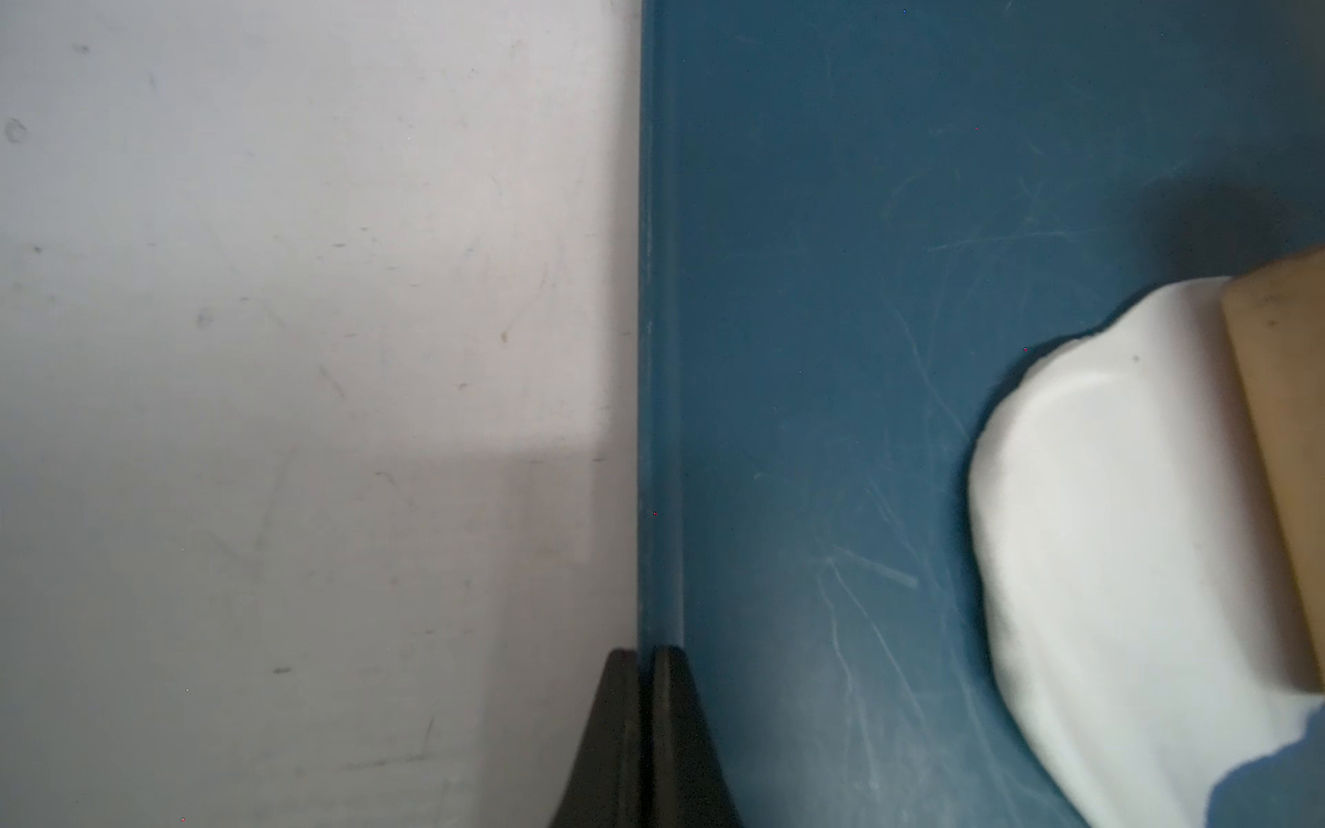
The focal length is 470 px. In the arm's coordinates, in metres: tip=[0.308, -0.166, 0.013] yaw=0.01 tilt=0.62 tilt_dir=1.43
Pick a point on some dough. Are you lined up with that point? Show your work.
Dough: pixel (1152, 651)
Going straight down, the gripper lands at: (654, 666)
Offset right in the image ≈ 0.103 m
Offset up in the image ≈ 0.003 m
Image right, in the arm's axes = (cos(yaw), sin(yaw)) = (cos(0.01), sin(0.01)) = (1.000, 0.010)
Image up, in the arm's axes = (-sin(yaw), cos(yaw)) = (-0.010, 1.000)
Move = offset right · image right + offset up · image up = 0.103 · (1.000, 0.010) + 0.003 · (-0.010, 1.000) = (0.103, 0.004) m
New position = tip + move = (0.308, -0.166) + (0.103, 0.004) = (0.411, -0.162) m
Distance to move = √(0.103² + 0.004²) = 0.103 m
Lined up (within 0.02 m)? 0.103 ≥ 0.02, so no
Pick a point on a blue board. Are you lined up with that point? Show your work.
Blue board: pixel (927, 179)
Going straight down, the gripper lands at: (654, 666)
Offset right in the image ≈ 0.067 m
Offset up in the image ≈ 0.102 m
Image right, in the arm's axes = (cos(yaw), sin(yaw)) = (cos(0.01), sin(0.01)) = (1.000, 0.010)
Image up, in the arm's axes = (-sin(yaw), cos(yaw)) = (-0.010, 1.000)
Move = offset right · image right + offset up · image up = 0.067 · (1.000, 0.010) + 0.102 · (-0.010, 1.000) = (0.066, 0.103) m
New position = tip + move = (0.308, -0.166) + (0.066, 0.103) = (0.374, -0.063) m
Distance to move = √(0.066² + 0.103²) = 0.122 m
Lined up (within 0.02 m)? 0.122 ≥ 0.02, so no
